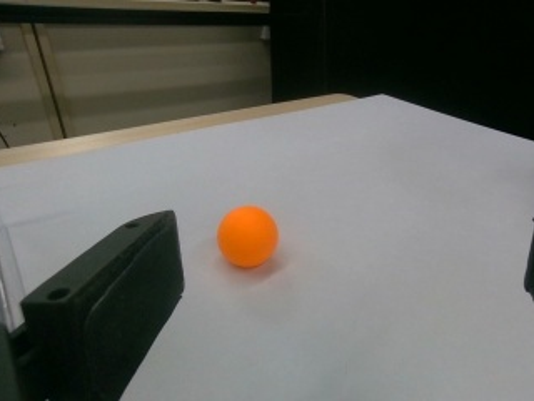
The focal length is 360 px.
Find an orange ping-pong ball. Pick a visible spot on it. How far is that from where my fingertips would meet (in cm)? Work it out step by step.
Where the fingertips would meet: at (348, 224), depth ≈ 11.4 cm
Orange ping-pong ball: at (247, 233), depth ≈ 22.6 cm
Forward = object depth - fingertip depth = 22.6 - 11.4 = 11.2 cm
Right of the fingertips ≈ -5.3 cm
Down from the fingertips ≈ 1.3 cm
Distance = sqrt(forward^2 + right^2 + down^2) = sqrt(11.2^2 + (-5.3)^2 + 1.3^2) = 12.5 cm
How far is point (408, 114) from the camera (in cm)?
58.4
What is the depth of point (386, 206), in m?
0.33
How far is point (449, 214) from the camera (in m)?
0.33
